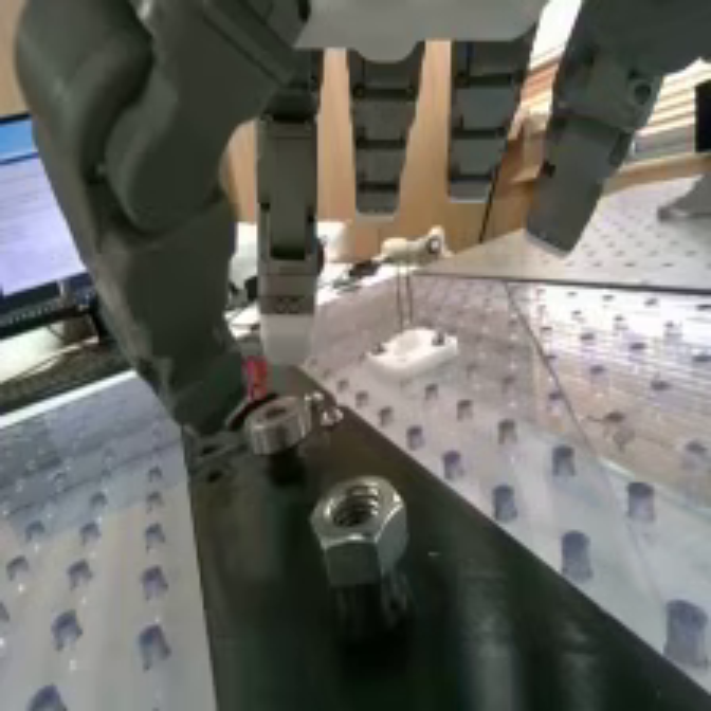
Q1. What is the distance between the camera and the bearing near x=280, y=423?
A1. ~14.7 cm

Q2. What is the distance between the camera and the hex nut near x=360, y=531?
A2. ~8.6 cm

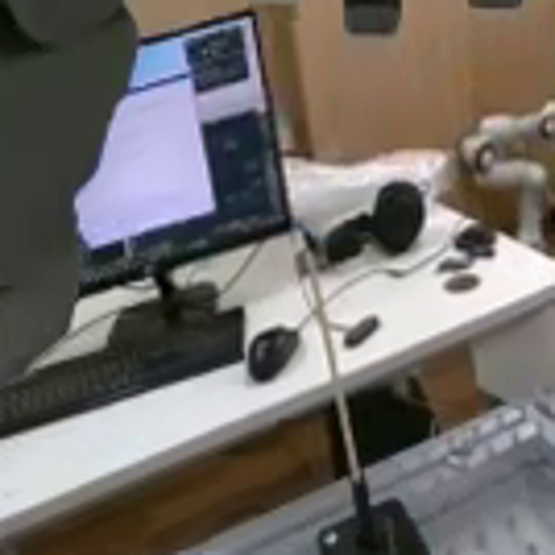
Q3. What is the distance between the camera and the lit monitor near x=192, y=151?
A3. ~106.0 cm

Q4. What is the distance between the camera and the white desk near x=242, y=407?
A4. ~78.0 cm

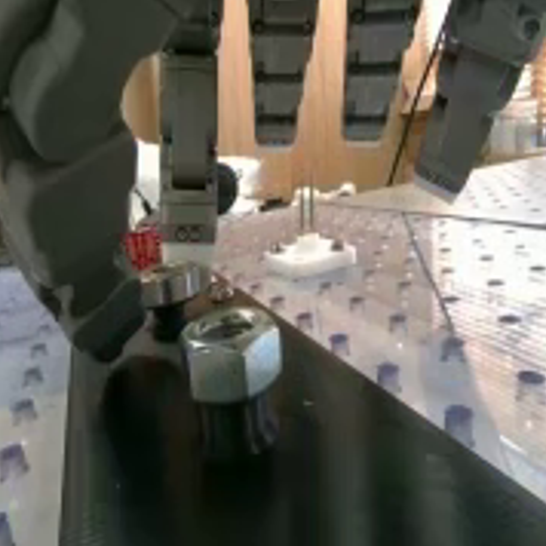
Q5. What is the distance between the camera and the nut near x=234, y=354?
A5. ~7.7 cm

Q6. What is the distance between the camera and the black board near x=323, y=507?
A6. ~6.7 cm

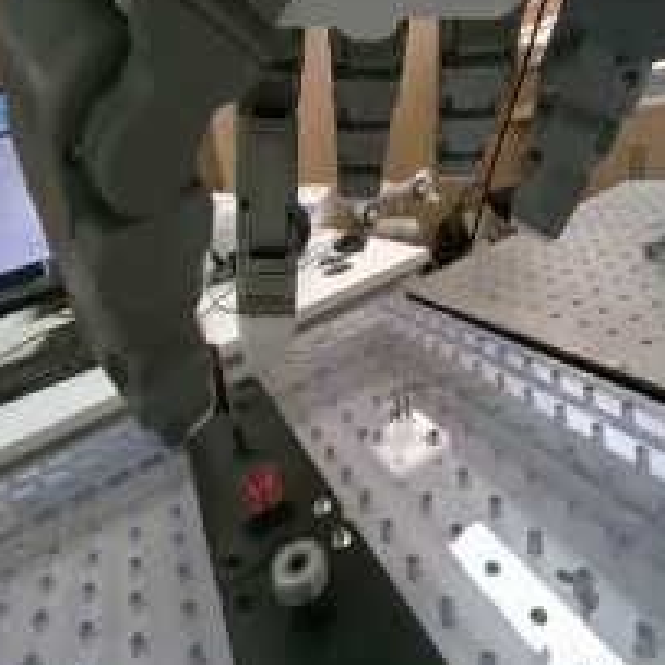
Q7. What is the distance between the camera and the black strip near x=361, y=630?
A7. ~17.5 cm

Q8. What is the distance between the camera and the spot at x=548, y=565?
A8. ~18.5 cm

